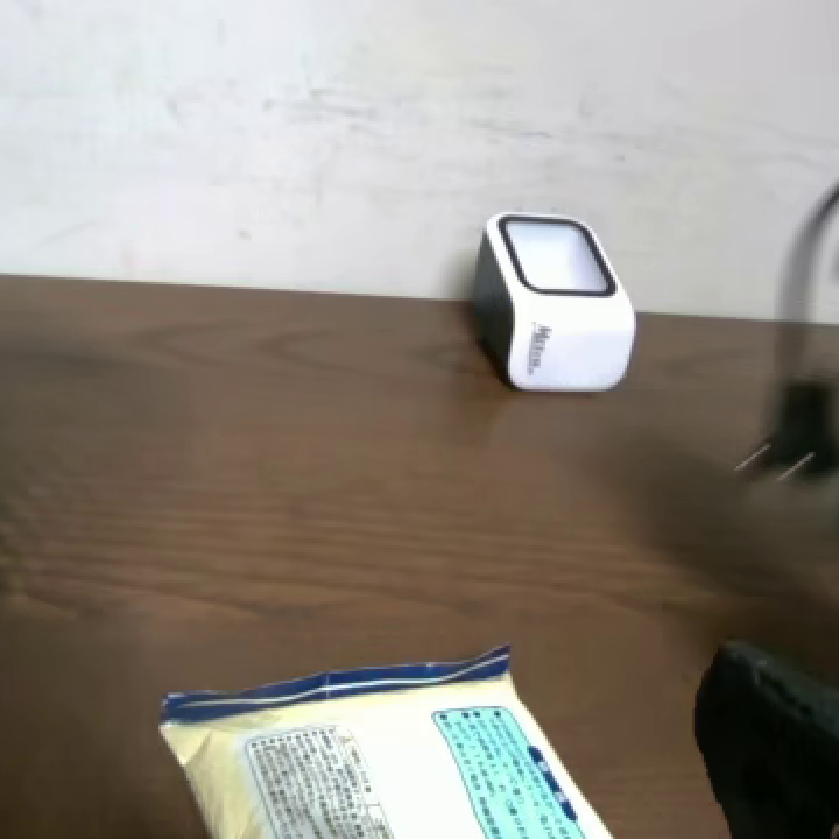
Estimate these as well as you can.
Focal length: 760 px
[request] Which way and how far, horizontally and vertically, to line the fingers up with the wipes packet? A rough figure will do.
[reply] right by 2 cm / down by 16 cm
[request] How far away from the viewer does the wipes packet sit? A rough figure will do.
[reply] 27 cm
